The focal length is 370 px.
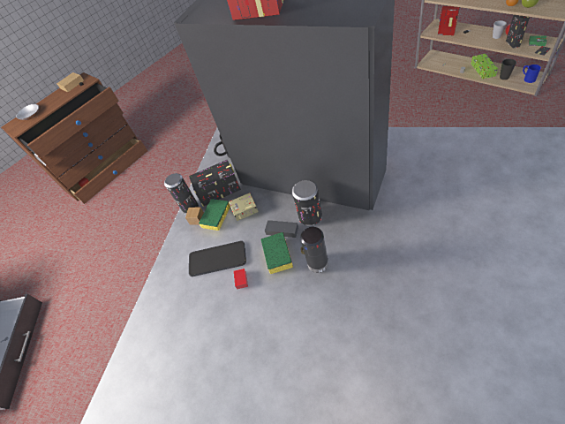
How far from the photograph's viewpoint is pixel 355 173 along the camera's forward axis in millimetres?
914

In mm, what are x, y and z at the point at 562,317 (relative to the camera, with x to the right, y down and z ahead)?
(577, 217, 763)

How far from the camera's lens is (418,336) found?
793 mm

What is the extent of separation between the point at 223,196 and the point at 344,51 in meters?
0.604

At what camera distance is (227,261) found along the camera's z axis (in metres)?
0.989

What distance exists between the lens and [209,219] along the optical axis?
1.065 m

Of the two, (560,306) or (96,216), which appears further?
(96,216)

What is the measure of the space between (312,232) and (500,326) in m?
0.437

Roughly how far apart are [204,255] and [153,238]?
4.322ft

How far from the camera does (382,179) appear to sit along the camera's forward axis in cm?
106.3

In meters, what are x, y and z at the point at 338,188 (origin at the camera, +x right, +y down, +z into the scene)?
(0.149, -0.062, 0.987)

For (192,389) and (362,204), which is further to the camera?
(362,204)

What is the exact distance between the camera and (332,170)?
940 mm

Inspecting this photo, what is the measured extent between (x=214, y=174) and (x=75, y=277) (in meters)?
1.514

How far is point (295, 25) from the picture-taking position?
0.666 meters

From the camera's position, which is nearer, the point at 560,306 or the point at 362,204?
the point at 560,306

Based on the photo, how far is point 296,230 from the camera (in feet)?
3.279
